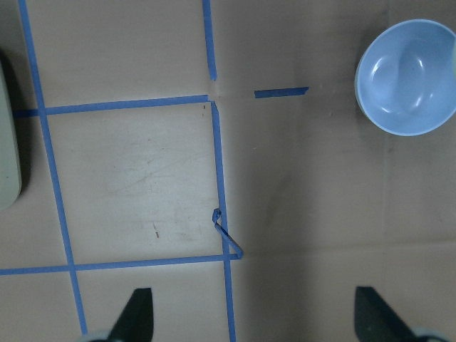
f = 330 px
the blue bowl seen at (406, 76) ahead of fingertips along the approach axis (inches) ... 11.7
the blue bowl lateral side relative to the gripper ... right
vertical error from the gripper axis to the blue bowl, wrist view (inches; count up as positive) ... 6.0
